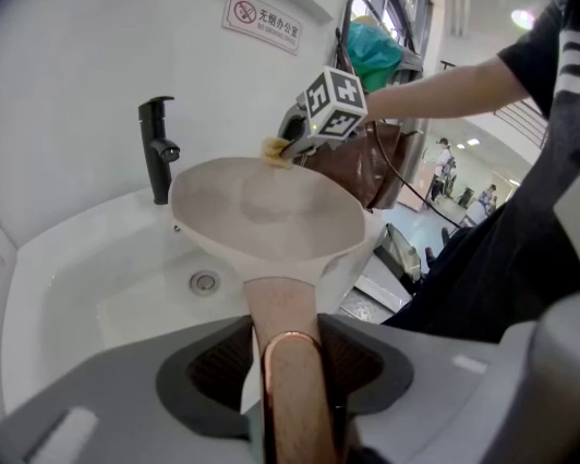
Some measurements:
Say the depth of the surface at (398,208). 257.0 cm
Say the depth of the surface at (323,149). 53.0 cm
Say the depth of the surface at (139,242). 22.6 cm
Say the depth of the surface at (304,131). 27.7 cm
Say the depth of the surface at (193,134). 32.7 cm
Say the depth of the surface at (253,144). 47.0 cm
